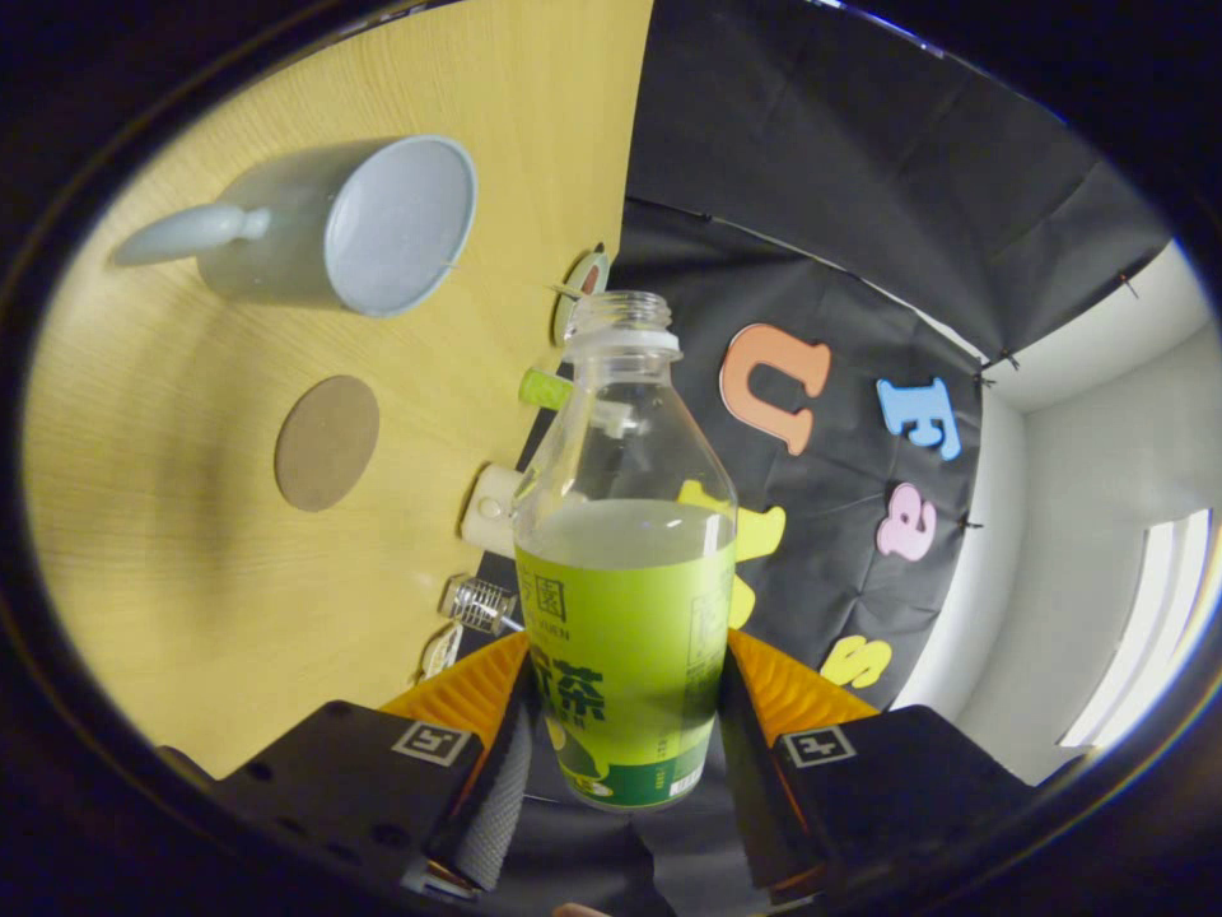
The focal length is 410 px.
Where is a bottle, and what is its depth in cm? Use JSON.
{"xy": [626, 498], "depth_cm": 9.1}
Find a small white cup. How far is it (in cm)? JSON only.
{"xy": [337, 227], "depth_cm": 10.6}
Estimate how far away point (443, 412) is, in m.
0.471
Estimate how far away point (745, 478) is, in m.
0.909
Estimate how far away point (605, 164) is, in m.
0.532
